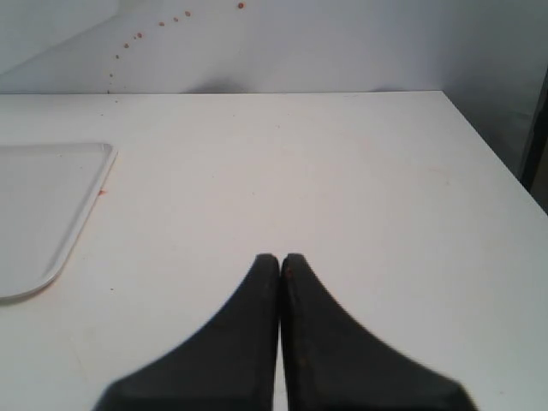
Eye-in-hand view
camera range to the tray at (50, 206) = 47.3 cm
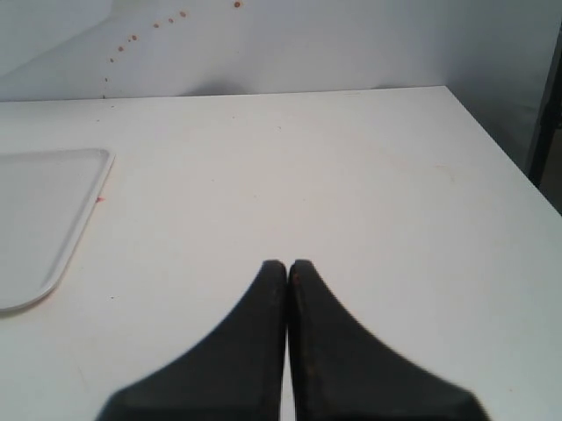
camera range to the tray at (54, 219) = 46.5 cm
